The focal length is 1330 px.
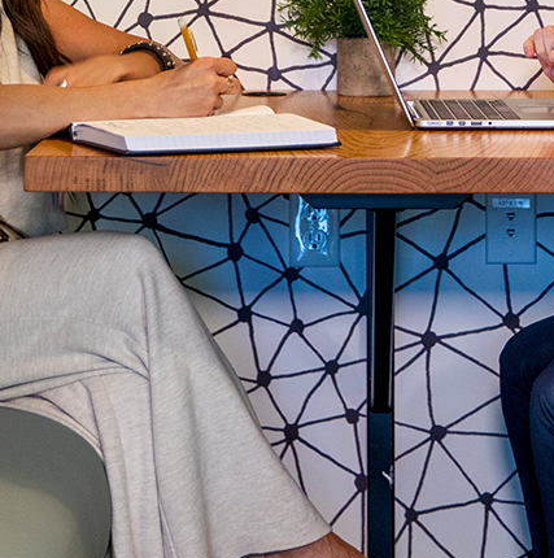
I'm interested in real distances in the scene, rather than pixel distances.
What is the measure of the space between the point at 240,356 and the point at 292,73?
49cm

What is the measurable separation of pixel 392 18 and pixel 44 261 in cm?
70

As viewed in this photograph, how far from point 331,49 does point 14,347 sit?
819 millimetres

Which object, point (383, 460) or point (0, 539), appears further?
point (383, 460)

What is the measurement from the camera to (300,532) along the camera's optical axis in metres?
1.80

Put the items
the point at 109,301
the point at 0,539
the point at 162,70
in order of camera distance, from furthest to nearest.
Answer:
the point at 162,70 → the point at 109,301 → the point at 0,539

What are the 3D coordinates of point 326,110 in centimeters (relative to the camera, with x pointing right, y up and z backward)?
(7, 25, -195)

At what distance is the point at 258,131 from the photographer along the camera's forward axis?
152 centimetres

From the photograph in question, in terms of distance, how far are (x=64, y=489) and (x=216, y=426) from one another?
0.90ft

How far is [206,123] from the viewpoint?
1.59 metres

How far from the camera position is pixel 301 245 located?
225cm

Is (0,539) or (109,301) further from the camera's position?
(109,301)

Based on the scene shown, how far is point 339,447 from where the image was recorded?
7.52 ft

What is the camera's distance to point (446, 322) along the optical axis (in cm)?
226

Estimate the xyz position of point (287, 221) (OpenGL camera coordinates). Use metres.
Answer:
(0.02, 0.10, -2.25)

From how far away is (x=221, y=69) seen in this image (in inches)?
69.1

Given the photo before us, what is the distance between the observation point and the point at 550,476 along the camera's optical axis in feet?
5.86

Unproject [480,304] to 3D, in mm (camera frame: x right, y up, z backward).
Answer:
(347, -43, -2256)

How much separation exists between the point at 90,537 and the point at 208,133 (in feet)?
1.57

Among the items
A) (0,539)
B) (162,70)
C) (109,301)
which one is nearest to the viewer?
(0,539)

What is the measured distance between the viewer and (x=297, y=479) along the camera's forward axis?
2.31m

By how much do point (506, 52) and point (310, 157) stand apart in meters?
0.87
